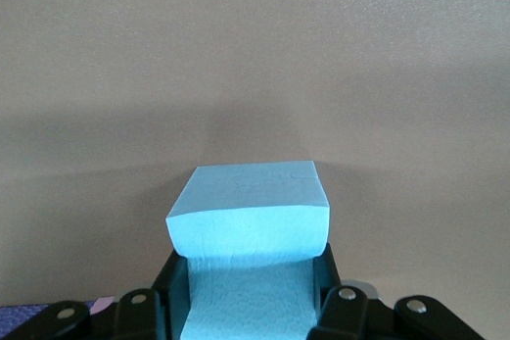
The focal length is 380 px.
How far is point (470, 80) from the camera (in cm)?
18.7
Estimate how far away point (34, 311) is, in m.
0.204
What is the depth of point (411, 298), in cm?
11.0
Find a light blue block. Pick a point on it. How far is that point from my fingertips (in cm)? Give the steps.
Where the fingertips would meet: at (252, 261), depth ≈ 16.4 cm
Light blue block: at (248, 223), depth ≈ 13.5 cm
Ahead = object depth − fingertip depth = 13.5 − 16.4 = -2.9 cm
Right of the fingertips ≈ 0.0 cm
Down from the fingertips ≈ -2.4 cm
Distance = √(ahead² + right² + down²) = √((-2.9)² + 0.0² + (-2.4)²) = 3.8 cm
